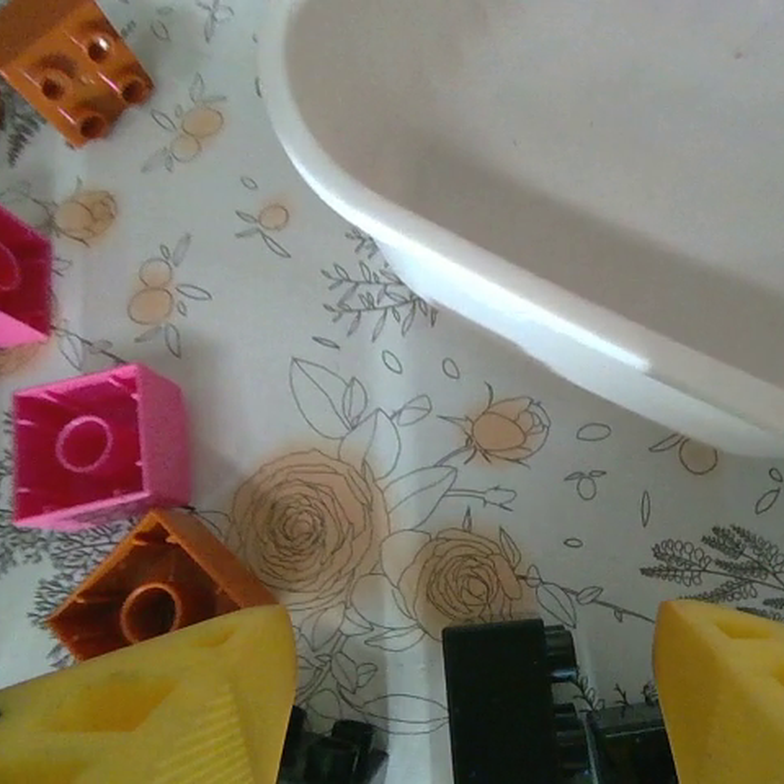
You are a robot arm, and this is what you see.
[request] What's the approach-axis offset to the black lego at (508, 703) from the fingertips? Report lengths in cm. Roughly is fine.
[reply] approximately 1 cm
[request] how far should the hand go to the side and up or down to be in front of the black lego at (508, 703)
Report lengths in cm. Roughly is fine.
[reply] right 1 cm, down 3 cm
